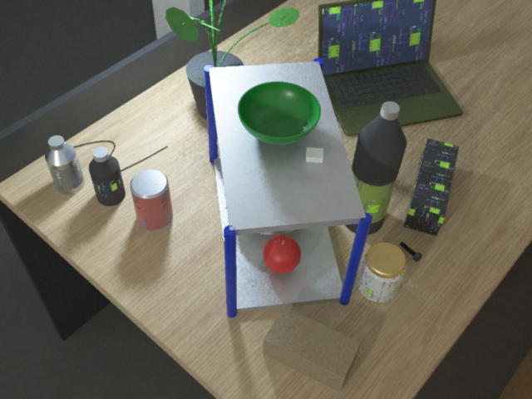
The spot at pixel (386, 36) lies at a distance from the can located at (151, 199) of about 75 cm.
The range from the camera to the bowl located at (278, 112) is 109 cm.
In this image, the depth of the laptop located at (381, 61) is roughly 156 cm.
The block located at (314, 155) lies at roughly 102 cm from the camera.
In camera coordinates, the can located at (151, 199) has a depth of 117 cm.
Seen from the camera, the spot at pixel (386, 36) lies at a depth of 152 cm.
